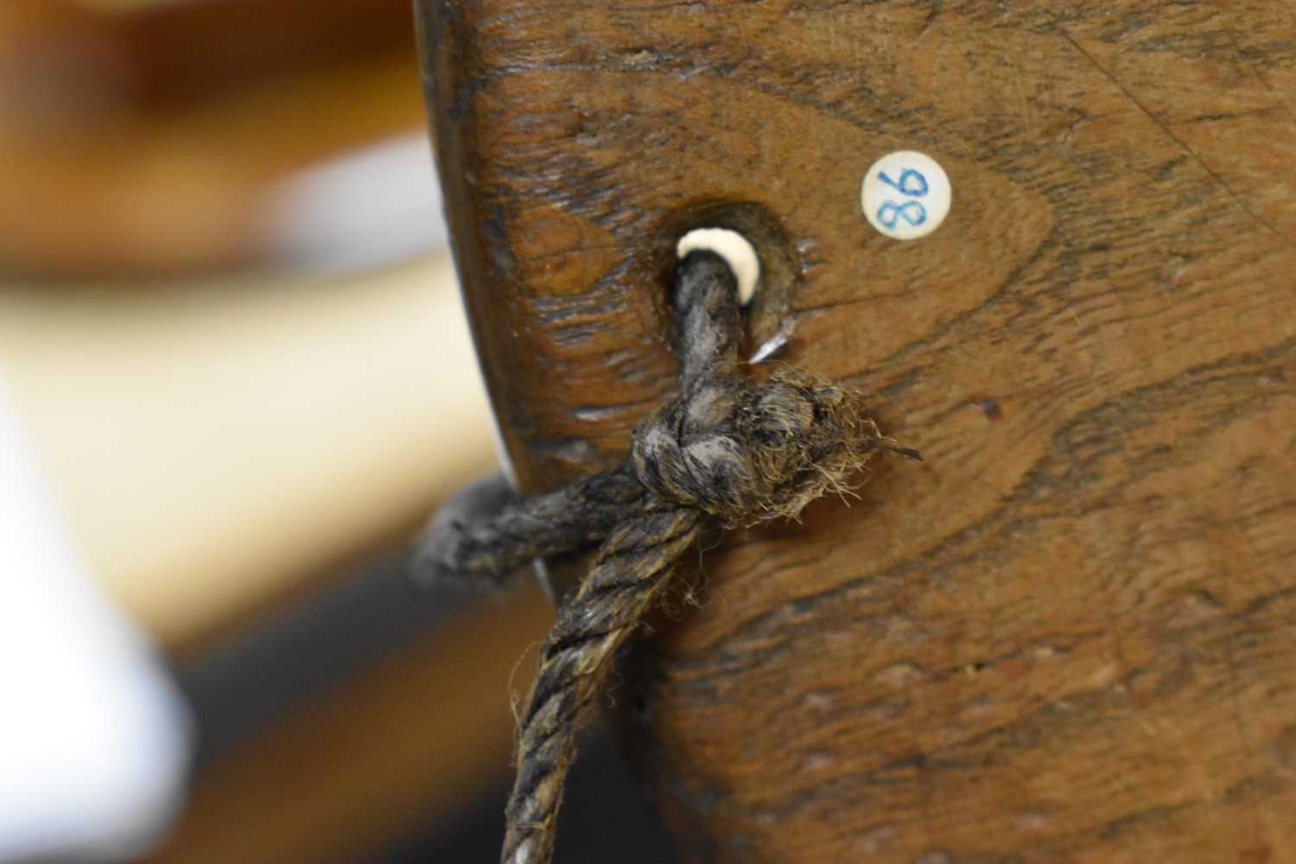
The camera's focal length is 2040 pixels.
sensor-to-rope knot distance:
17.6cm
pixel 1071,284 camera range:
19.0cm
range to pixel 1002,589:
19.5cm
